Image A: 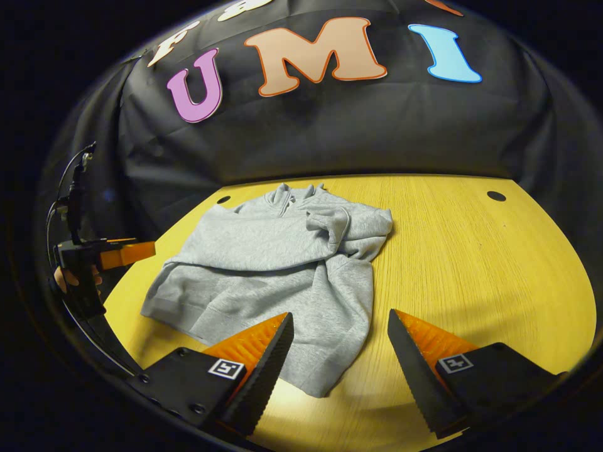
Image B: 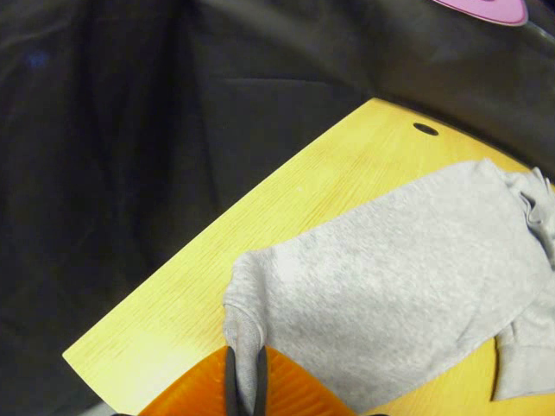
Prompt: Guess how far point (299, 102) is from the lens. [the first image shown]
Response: approximately 19.1 in

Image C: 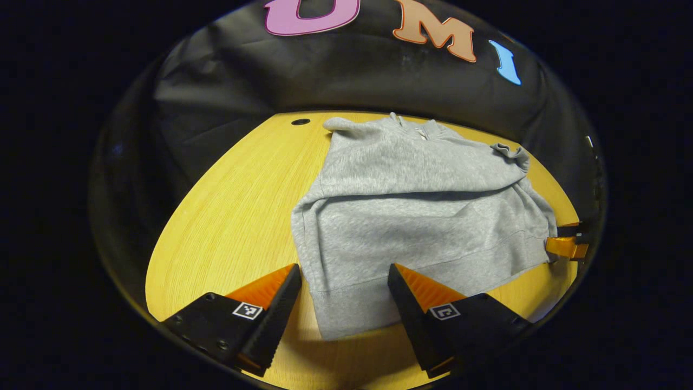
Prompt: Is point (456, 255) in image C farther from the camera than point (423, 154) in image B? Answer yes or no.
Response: no

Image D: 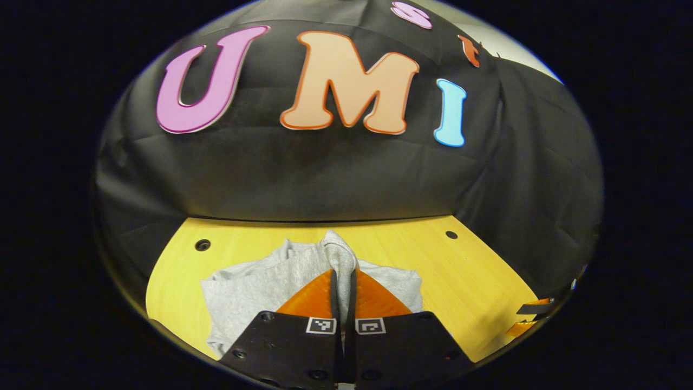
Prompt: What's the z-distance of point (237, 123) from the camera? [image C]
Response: approximately 17.2 in

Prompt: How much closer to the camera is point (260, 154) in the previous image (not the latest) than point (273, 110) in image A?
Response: 9.1 in

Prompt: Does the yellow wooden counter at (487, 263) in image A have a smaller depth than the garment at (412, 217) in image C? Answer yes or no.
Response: no

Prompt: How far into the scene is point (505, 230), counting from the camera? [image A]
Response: approximately 9.2 in

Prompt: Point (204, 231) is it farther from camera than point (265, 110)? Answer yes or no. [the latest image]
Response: yes

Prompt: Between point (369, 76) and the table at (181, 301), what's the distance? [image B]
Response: approximately 23.8 in

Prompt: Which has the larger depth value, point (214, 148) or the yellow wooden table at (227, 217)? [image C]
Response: point (214, 148)

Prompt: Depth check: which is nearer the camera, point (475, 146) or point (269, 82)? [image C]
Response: point (475, 146)

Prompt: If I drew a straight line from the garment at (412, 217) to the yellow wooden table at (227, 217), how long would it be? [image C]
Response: approximately 8.6 in

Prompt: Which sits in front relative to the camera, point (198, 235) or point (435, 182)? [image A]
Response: point (198, 235)

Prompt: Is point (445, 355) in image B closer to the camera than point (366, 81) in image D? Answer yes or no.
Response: yes

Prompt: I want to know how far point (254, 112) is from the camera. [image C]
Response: approximately 17.5 in

